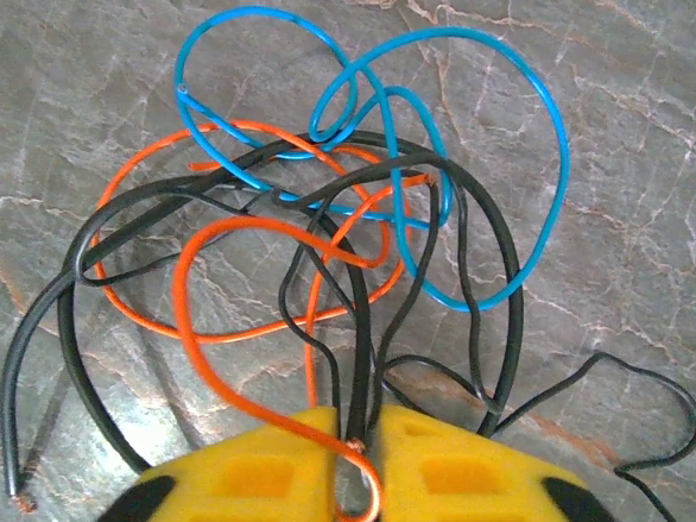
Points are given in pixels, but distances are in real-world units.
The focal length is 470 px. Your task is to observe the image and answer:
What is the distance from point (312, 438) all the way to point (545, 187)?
8.8 centimetres

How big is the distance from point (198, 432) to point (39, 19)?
0.12 meters

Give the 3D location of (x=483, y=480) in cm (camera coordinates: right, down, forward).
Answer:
(2.1, 3.3, 7.0)

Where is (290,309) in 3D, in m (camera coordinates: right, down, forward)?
(-0.015, 0.013, 0.121)

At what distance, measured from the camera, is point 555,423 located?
0.384 feet

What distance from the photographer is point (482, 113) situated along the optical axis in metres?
0.12

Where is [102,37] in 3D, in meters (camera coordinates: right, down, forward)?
(-0.067, -0.061, 0.126)

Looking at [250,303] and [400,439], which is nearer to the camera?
[400,439]

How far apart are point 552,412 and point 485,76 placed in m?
0.09

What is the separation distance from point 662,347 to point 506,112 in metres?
0.07

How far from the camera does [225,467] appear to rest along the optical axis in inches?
2.71

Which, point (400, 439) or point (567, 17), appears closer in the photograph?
point (400, 439)

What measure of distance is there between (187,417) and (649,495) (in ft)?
0.39

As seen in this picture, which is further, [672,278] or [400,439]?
[672,278]

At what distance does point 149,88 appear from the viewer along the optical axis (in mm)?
125

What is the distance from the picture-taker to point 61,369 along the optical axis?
12.2cm

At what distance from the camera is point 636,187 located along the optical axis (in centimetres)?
11.9

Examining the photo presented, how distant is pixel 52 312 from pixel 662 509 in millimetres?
164

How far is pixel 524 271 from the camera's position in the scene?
10.9 cm

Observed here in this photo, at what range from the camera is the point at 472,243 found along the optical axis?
0.393ft

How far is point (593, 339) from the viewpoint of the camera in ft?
0.39
